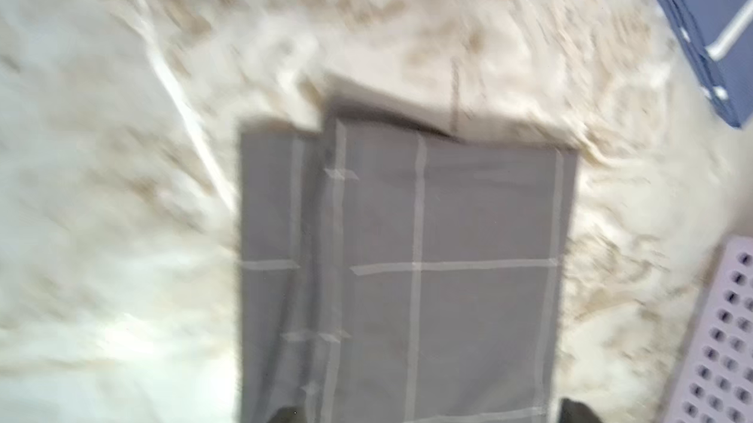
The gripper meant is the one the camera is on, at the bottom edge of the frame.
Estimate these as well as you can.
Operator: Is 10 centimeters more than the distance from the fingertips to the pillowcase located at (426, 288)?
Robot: No.
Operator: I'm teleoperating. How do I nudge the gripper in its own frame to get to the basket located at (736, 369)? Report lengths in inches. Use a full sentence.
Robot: The TCP reaches the basket located at (736, 369) after a tool-frame translation of 8.5 inches right, 5.9 inches down and 5.4 inches forward.
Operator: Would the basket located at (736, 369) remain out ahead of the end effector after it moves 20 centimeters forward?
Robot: No.
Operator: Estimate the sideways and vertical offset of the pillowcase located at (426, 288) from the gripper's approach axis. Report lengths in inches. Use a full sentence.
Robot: To line the gripper up with the pillowcase located at (426, 288) in its own frame, it should move 0.2 inches left and 2.7 inches down.
